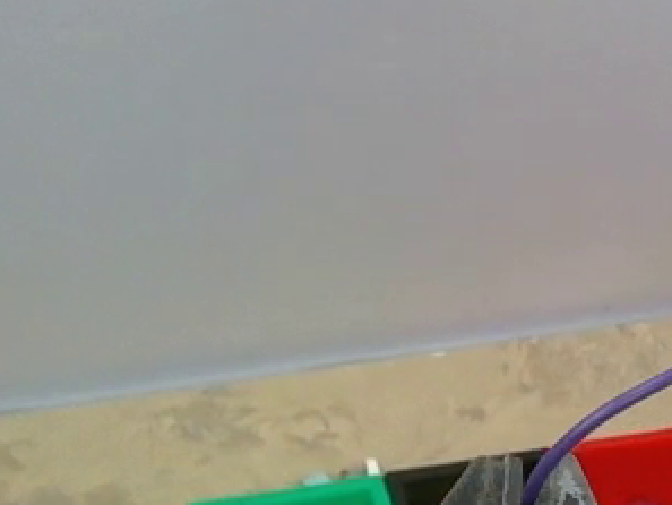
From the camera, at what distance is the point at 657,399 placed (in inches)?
31.80

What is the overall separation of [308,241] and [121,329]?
0.143m

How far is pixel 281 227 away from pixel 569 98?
0.733 ft

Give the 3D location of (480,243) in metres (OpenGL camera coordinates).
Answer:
(0.116, 0.007, -0.774)

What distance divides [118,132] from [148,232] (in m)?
0.079

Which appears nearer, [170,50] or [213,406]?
[170,50]

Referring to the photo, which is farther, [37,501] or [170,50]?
[37,501]

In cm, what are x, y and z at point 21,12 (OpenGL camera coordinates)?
(-15.6, 12.3, -56.7)

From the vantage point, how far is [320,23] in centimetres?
60.9

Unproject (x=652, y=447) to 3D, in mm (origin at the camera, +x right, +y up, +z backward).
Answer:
(229, -142, -675)

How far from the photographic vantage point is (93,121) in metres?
0.621

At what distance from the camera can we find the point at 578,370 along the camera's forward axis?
82.7 cm

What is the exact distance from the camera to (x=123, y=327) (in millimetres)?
738

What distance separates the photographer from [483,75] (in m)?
0.661

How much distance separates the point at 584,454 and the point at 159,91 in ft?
1.184

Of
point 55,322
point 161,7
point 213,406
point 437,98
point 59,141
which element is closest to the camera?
point 161,7

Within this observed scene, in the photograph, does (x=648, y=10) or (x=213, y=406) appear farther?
(x=213, y=406)

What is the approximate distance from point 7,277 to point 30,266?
0.052ft

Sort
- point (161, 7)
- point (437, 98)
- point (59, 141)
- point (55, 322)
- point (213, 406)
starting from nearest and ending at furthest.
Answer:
point (161, 7)
point (59, 141)
point (437, 98)
point (55, 322)
point (213, 406)

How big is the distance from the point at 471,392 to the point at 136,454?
257 millimetres

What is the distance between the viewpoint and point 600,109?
27.90 inches

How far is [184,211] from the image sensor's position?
0.682 m

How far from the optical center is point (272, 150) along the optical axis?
0.664 meters
